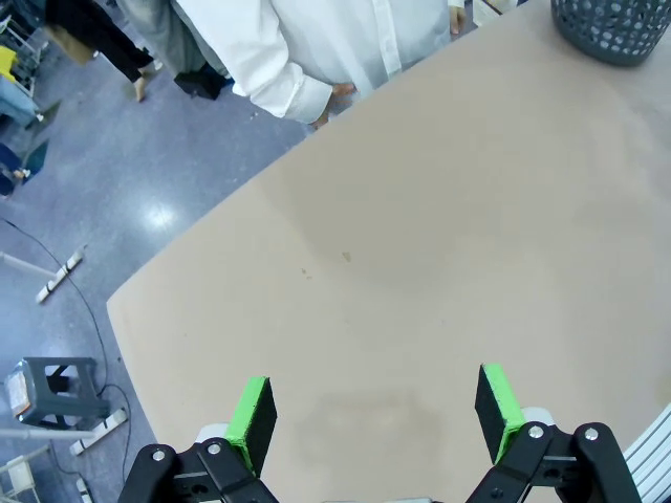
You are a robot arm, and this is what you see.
Let me know the depth of the surface at column 479, row 17. I need it in cm. Roughly is fine. Don't use digits. Answer: One hundred fifty-four centimetres.
Let me know the depth of the surface at column 509, row 155. I need it in cm. Roughly is fine. Don't use digits. Answer: Forty-four centimetres.
Let me know the depth of the surface at column 475, row 81. I need it in cm. Roughly is fine. Don't use digits. Answer: Forty-nine centimetres.
Let me know the depth of the surface at column 30, row 249. I need it in cm. Roughly is fine. Don't use digits. Answer: Two hundred centimetres.
Let me know the depth of the surface at column 254, row 313. I need it in cm. Roughly is fine. Don't use digits. Answer: Forty-seven centimetres.
Let me know the depth of the surface at column 523, row 119. I need it in cm. Roughly is fine. Don't use digits. Answer: Forty-five centimetres.
Not the pixel distance, the real one: how far is the surface at column 523, row 119 from the surface at column 254, row 313? I need it in cm. Roughly is fine. Don't use digits. Answer: Forty-five centimetres.
